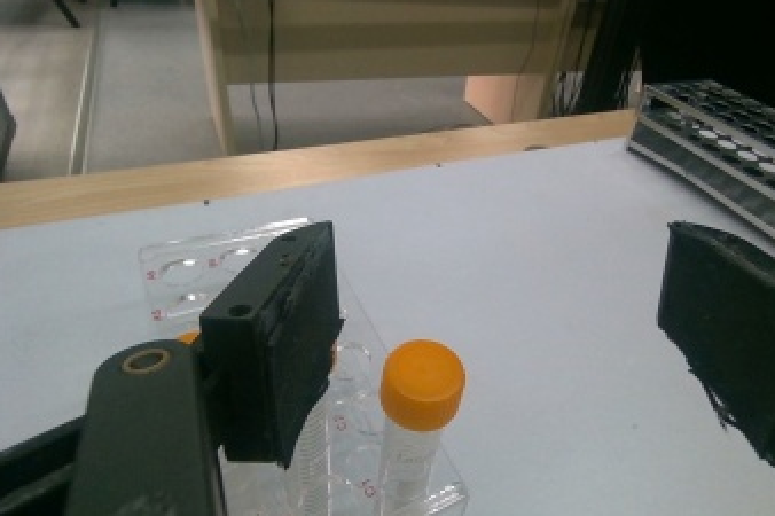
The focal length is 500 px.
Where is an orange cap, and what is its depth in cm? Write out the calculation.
Position in the image: (423, 374)
Edge pixels: (410, 429), (433, 340)
Span in pixels = √((433 − 410)² + (429 − 340)²) = 92 px
True span ≈ 2.3 cm
Depth = focal length × true span ÷ span in pixels = 500 × 2.3 ÷ 92 = 12.5 cm
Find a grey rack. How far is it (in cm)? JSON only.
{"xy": [734, 145], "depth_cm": 45.5}
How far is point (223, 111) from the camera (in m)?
1.487
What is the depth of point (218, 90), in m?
1.435
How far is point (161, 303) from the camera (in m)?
0.198
